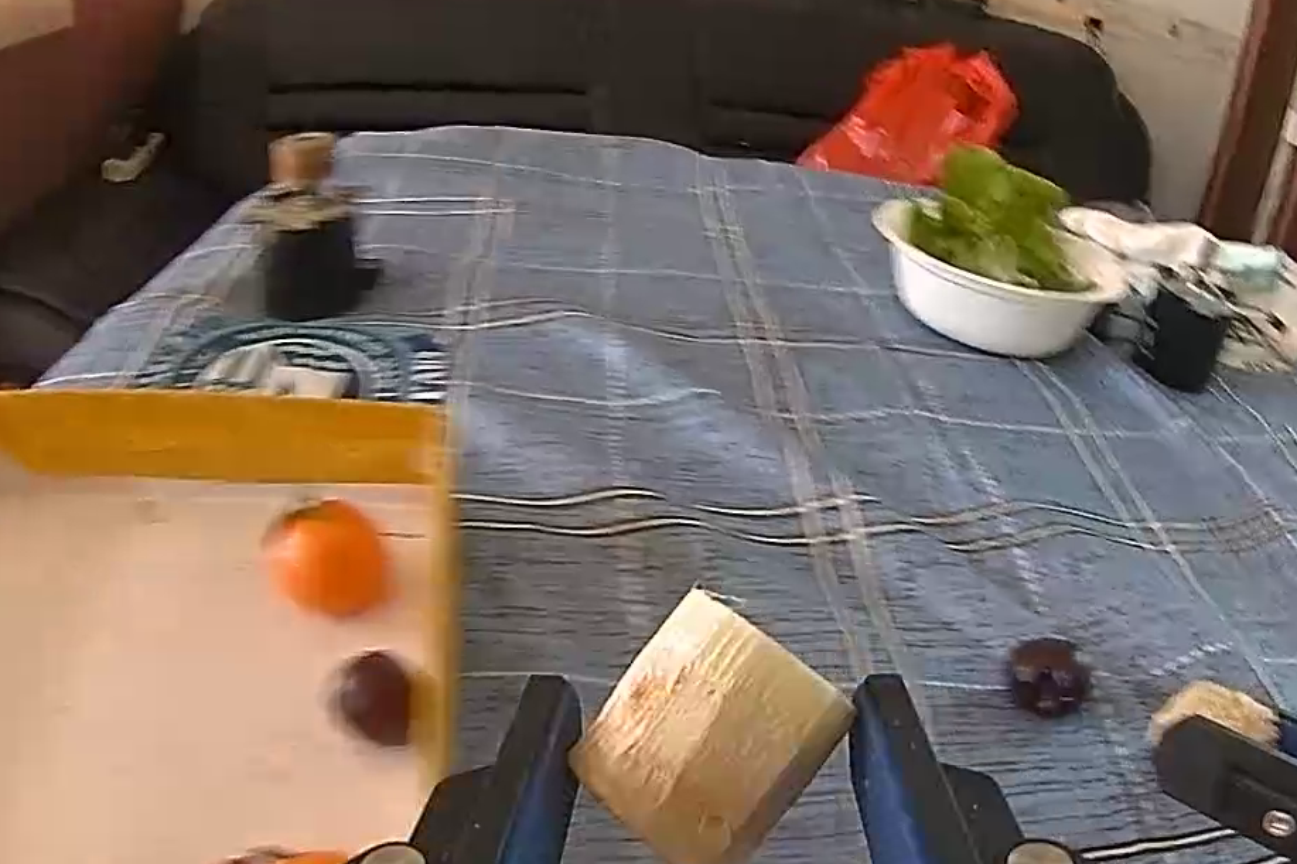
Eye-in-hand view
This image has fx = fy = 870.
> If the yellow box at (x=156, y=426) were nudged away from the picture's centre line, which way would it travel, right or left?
left
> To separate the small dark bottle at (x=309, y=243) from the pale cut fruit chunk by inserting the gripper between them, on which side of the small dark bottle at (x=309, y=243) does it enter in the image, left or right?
right
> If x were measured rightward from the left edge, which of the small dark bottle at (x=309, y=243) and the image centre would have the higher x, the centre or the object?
the centre
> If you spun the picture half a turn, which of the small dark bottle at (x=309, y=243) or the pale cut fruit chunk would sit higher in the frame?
the pale cut fruit chunk
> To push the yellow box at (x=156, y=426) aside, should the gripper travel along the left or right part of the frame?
left
